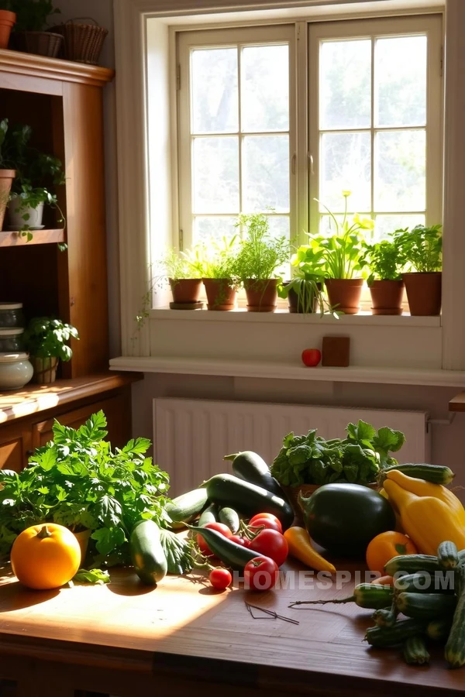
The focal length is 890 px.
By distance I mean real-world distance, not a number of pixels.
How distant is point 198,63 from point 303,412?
1684 millimetres

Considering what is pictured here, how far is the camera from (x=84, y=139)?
154 inches

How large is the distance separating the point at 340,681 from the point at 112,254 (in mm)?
3060

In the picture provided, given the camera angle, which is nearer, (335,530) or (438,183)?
(335,530)

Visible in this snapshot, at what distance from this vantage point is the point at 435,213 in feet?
12.6

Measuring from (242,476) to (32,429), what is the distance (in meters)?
1.58

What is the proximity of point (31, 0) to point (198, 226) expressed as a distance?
1.23m

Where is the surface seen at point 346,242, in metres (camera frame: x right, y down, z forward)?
(0.48, -0.45, 3.78)

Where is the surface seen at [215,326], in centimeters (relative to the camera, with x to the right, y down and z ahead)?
(-8, -10, 399)

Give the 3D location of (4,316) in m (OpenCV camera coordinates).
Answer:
(-0.95, -0.13, 3.72)

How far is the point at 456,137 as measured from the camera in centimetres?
351

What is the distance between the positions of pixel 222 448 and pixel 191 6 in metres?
1.92

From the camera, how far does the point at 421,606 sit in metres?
1.40

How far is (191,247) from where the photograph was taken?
167 inches

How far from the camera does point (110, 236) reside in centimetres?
412

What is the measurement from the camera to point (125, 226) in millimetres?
4051

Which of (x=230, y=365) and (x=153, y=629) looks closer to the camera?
(x=153, y=629)

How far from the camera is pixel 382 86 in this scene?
385 centimetres

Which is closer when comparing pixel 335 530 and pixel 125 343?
pixel 335 530

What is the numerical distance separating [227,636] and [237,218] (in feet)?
9.46

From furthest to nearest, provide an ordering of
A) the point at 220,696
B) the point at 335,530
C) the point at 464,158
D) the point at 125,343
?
the point at 125,343
the point at 464,158
the point at 335,530
the point at 220,696

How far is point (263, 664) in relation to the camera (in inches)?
53.0

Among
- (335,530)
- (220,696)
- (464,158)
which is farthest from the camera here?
(464,158)
